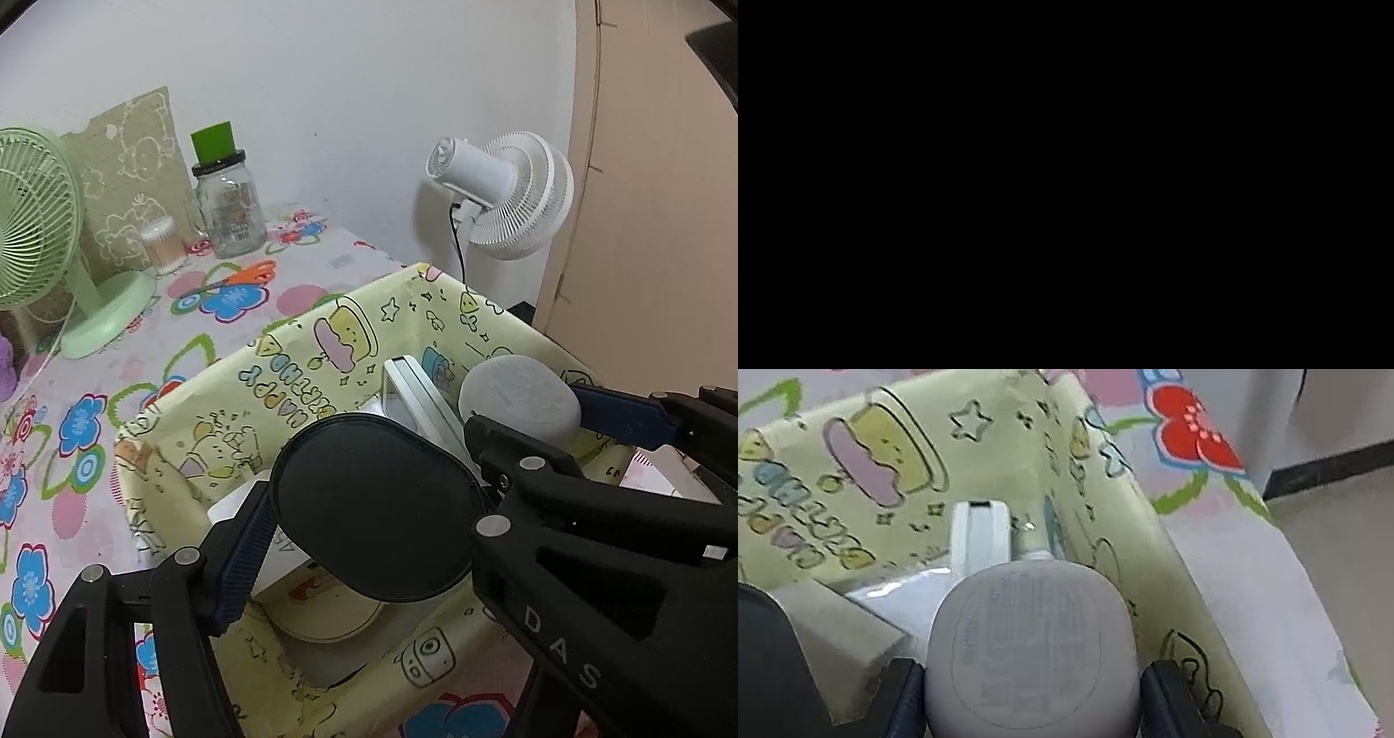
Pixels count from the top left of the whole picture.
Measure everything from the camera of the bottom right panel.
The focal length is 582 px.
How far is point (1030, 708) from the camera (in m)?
0.105
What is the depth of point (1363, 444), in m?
1.082
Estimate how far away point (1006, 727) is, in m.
0.103
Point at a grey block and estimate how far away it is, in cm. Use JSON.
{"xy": [840, 629], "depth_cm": 18.8}
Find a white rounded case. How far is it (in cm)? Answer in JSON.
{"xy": [1033, 680], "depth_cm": 10.9}
